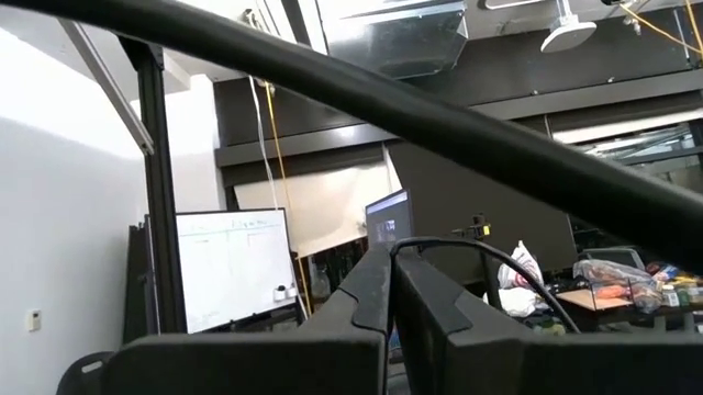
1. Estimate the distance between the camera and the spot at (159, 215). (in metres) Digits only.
0.64
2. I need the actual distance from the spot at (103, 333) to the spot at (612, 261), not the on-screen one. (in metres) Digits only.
3.63
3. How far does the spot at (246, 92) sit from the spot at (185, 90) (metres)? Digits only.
0.57
